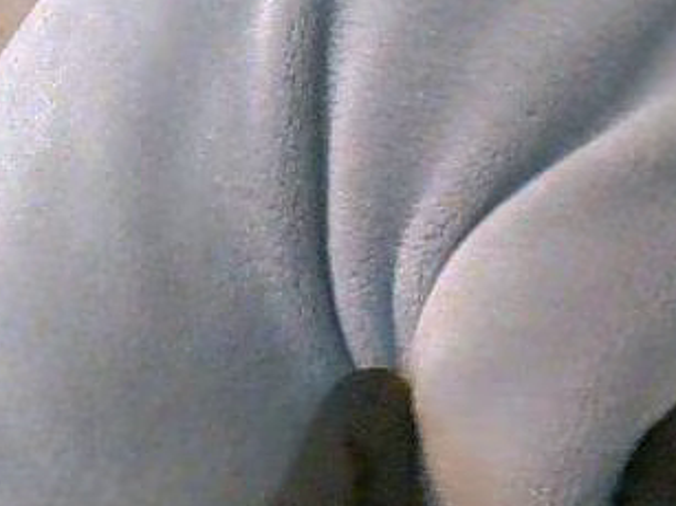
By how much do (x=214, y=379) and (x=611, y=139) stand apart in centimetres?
5.2

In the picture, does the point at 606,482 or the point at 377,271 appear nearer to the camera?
the point at 606,482

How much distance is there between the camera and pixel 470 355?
0.269ft

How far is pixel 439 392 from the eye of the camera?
3.22 inches

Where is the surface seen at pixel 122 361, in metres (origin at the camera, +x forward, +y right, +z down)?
(0.107, -0.025, 0.013)

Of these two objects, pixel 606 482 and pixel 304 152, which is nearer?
pixel 606 482

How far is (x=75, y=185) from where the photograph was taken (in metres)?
0.12

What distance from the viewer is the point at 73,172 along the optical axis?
0.379ft

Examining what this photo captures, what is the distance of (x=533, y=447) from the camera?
0.07 metres

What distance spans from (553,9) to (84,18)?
6.4 cm

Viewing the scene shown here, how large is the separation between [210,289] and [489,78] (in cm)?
4.1

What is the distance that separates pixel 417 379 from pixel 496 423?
13 millimetres

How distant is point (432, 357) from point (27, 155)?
62mm

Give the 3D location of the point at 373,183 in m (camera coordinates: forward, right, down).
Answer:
(0.099, 0.004, -0.007)

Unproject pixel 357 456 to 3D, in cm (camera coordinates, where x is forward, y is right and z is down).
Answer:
(7.3, 0.2, 1.7)

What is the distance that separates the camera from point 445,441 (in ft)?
0.26

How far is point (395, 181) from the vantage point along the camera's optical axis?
0.10m

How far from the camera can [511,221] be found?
8.6 centimetres

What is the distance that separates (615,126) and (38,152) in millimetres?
72

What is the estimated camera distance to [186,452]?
103 mm
